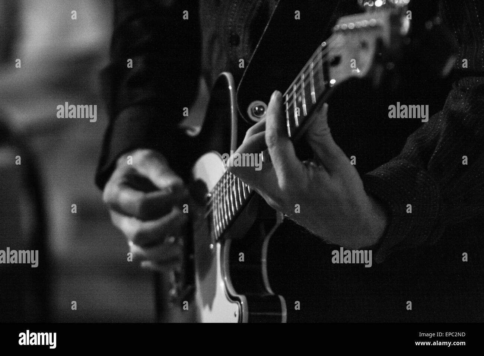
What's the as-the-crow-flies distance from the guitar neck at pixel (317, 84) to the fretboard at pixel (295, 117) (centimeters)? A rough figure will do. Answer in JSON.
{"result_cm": 7}
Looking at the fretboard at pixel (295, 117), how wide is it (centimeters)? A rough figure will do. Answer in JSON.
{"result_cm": 5}
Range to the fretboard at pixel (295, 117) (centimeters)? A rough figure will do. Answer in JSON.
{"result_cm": 124}
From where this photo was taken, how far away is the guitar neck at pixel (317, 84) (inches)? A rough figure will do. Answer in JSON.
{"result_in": 47}
